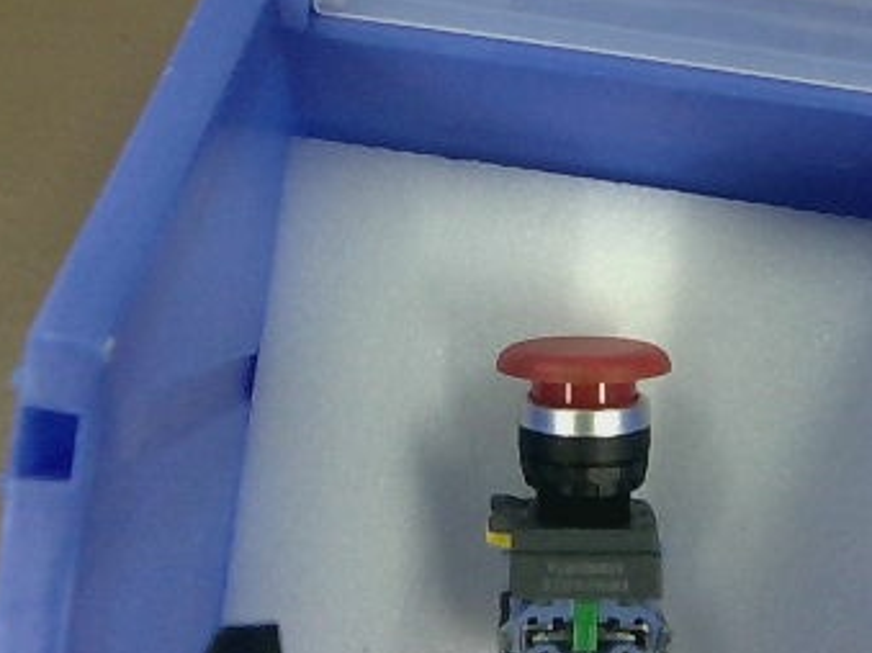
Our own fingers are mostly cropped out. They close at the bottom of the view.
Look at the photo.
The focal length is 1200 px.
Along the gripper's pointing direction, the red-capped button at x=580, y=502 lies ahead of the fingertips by 0.090 meters.
